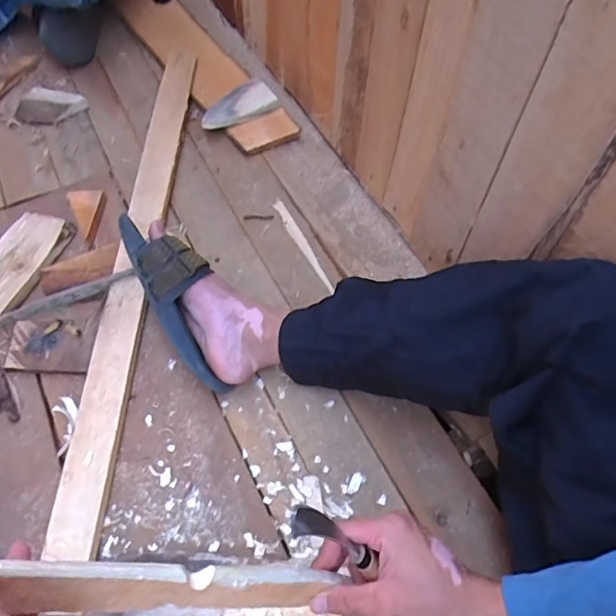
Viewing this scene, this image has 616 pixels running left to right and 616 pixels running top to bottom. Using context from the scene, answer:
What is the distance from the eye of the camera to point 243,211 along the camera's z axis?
879mm

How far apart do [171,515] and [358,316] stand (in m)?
0.32

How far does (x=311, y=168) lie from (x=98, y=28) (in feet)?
2.11

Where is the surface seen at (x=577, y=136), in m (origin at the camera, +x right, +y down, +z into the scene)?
(0.242, -0.154, 0.475)

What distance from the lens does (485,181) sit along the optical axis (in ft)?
1.98

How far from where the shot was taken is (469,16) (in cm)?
55.5

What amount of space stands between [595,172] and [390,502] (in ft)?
1.37

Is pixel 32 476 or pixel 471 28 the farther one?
pixel 32 476

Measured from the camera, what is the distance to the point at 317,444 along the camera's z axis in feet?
2.18

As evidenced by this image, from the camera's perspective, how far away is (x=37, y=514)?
23.92 inches

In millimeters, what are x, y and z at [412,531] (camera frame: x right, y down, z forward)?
(81, 173, 411)

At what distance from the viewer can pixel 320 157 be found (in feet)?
3.18

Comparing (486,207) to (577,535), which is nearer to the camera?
(577,535)

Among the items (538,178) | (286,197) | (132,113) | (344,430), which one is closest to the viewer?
(538,178)

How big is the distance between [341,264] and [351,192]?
15.0 cm

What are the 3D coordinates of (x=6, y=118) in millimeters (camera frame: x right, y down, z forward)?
(-584, -366, 1024)

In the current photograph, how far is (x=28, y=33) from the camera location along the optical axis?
3.944ft

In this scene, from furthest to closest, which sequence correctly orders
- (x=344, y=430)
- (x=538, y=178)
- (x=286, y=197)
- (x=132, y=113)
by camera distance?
(x=132, y=113)
(x=286, y=197)
(x=344, y=430)
(x=538, y=178)

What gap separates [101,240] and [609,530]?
0.75 metres

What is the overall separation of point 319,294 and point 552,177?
0.35 m

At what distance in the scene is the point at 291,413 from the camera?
69.0 cm

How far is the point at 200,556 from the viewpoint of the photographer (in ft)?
1.92

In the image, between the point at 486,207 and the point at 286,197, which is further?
the point at 286,197
